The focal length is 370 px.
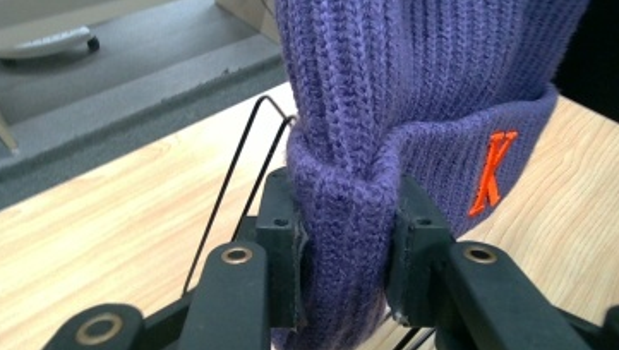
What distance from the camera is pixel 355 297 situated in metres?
0.085

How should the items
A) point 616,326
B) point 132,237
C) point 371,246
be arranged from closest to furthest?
1. point 616,326
2. point 371,246
3. point 132,237

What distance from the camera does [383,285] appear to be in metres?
0.087

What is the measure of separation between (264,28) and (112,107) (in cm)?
78.8

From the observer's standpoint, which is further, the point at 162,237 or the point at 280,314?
the point at 162,237

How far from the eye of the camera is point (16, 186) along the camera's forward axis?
3.677 feet

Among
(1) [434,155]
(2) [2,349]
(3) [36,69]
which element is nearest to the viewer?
(1) [434,155]

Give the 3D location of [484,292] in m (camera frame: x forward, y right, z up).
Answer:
(0.060, 0.028, -0.019)

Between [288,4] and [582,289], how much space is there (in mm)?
409

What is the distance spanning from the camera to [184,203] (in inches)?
15.56

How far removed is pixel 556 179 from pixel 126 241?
1.591ft

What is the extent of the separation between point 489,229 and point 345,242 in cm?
36.4

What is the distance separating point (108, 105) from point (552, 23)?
1528 mm

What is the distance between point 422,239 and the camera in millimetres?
73

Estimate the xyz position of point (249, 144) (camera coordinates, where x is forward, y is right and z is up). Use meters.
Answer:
(0.459, -0.074, 0.037)

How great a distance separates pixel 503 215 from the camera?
1.331 feet

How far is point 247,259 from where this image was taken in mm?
68

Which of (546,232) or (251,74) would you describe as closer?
(546,232)

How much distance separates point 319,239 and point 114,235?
35.0cm

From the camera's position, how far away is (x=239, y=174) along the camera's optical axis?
0.426m

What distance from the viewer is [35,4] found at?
40.95 inches

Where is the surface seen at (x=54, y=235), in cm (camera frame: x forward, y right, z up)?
(36.0, -25.4, -6.1)

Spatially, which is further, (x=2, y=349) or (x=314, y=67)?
(x=2, y=349)
